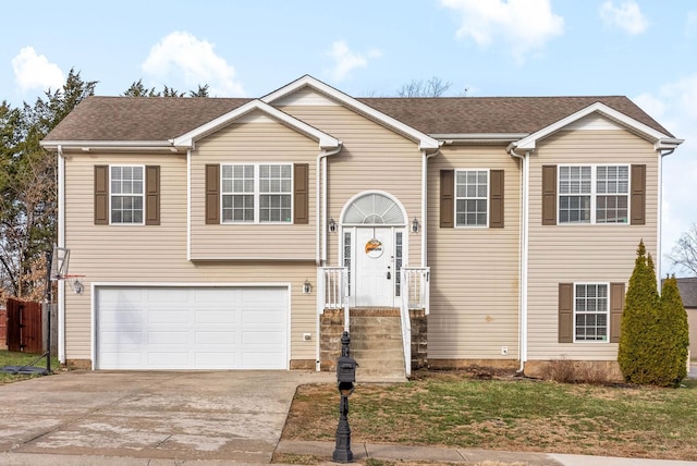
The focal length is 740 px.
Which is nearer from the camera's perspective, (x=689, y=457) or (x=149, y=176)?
(x=689, y=457)

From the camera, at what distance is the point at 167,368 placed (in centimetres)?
1753

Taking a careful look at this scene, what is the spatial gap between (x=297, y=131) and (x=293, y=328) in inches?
183

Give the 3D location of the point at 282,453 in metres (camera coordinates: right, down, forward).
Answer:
(-0.81, 2.70, 9.05)

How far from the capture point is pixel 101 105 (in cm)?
2014

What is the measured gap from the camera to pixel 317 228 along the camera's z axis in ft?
56.9

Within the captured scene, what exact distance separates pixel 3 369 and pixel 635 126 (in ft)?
49.7

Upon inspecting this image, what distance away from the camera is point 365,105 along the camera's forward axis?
57.1 ft

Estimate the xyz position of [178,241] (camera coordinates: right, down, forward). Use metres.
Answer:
(-4.07, 0.20, 17.62)

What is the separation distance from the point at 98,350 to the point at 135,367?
0.97 meters

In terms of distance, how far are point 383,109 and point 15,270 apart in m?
23.0

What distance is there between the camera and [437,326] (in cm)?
1806

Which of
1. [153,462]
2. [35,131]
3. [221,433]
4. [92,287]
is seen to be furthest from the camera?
[35,131]

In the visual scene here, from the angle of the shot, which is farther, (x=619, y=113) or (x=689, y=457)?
(x=619, y=113)

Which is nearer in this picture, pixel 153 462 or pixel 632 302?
pixel 153 462

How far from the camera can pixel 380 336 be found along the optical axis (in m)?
16.3

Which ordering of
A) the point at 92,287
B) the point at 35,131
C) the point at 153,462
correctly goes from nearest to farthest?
the point at 153,462
the point at 92,287
the point at 35,131

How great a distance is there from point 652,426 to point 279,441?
6.08 m

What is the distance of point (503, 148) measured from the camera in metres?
18.2

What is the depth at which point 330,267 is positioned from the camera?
17234 mm

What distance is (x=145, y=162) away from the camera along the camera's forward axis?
17.7 metres

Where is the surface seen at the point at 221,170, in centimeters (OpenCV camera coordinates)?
(-295, -146, 1719)

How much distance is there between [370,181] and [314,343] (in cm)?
408
